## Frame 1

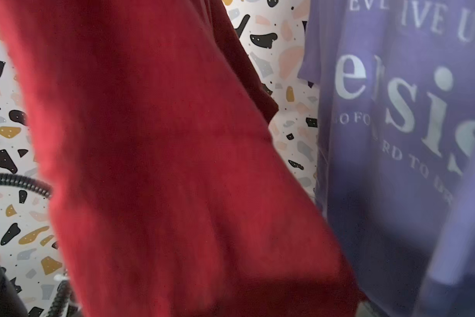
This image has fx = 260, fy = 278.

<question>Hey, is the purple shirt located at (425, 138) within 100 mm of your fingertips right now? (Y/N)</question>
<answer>N</answer>
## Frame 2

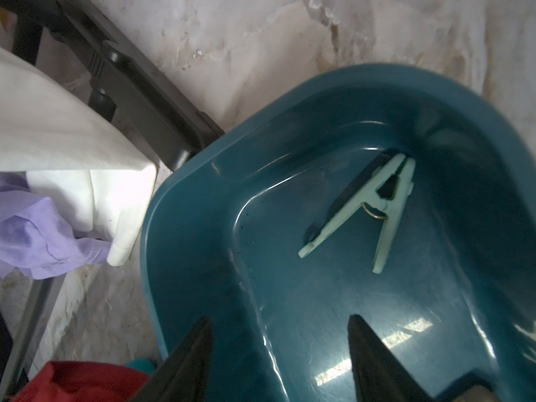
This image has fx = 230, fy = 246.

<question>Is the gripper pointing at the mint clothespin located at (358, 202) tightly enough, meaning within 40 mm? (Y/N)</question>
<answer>N</answer>
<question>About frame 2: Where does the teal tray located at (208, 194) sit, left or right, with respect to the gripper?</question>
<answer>Left</answer>
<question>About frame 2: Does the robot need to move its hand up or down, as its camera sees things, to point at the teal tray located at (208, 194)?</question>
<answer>Up</answer>
